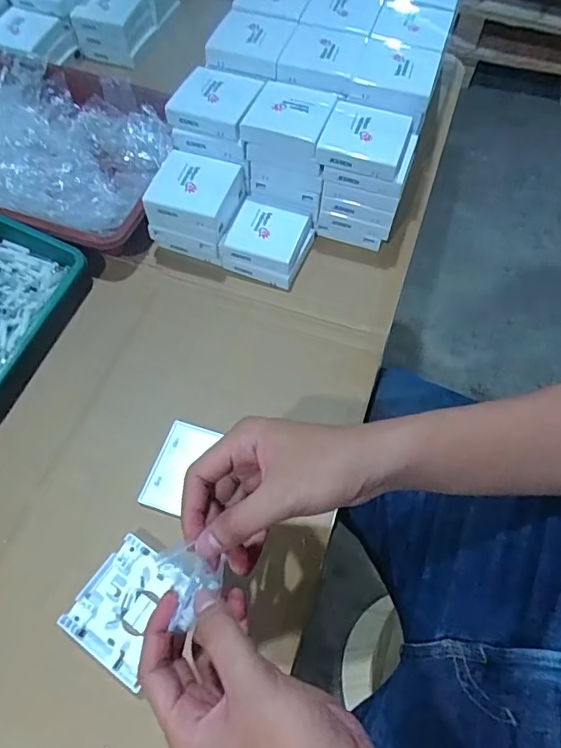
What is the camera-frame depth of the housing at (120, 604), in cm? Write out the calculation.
Opposite edges: (158, 550), (80, 646)
Physical size across the view ≈ 10.3 cm
Apparent size = √((158 − 80)² + (646 − 550)²) = 124 px
Focal length ≈ 500 px
Distance from the camera = focal length × physical size / apparent size = 500 × 10.3 / 124 = 41.5 cm
